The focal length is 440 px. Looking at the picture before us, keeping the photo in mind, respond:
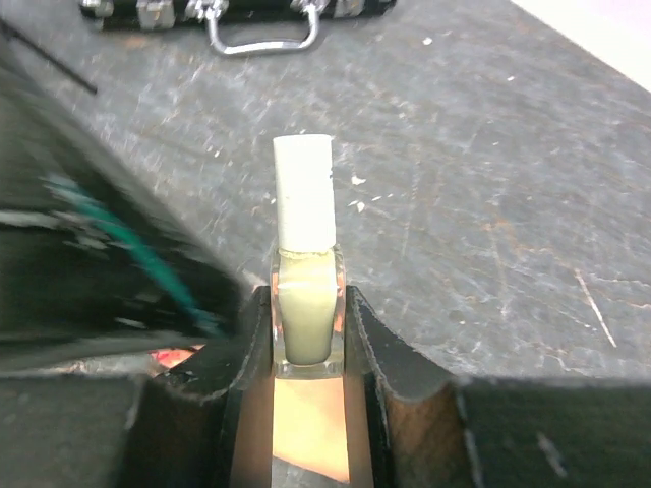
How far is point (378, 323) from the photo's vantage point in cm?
10.6

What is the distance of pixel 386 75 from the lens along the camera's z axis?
0.433m

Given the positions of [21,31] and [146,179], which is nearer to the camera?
[146,179]

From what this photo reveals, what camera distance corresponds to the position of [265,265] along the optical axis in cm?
32.6

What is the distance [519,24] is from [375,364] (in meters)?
0.559

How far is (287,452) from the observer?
252 mm

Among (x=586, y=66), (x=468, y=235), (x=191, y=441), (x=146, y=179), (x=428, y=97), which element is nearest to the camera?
(x=191, y=441)

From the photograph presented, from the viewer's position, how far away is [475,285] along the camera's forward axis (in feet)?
1.183

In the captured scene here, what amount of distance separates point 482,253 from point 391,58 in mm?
218

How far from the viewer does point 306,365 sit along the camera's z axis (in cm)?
12.1

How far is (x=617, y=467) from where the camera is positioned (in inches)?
1.21

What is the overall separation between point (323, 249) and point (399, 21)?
0.433 m

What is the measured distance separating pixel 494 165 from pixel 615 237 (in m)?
0.133

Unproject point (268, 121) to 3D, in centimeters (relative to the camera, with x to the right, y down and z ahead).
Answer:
(-5.0, -10.6, 37.9)

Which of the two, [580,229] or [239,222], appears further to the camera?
[580,229]

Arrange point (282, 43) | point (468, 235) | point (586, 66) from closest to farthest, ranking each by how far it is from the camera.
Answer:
1. point (468, 235)
2. point (282, 43)
3. point (586, 66)

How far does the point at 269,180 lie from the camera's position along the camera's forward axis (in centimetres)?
35.6

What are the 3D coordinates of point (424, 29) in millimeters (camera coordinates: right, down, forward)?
(107, -231, 475)

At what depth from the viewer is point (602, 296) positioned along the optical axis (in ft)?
1.266

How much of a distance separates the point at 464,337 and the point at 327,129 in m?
0.209

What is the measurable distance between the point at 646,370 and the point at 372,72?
14.01 inches

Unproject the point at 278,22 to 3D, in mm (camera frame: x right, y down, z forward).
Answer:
(-46, -215, 426)

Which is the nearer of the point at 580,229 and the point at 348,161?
the point at 348,161
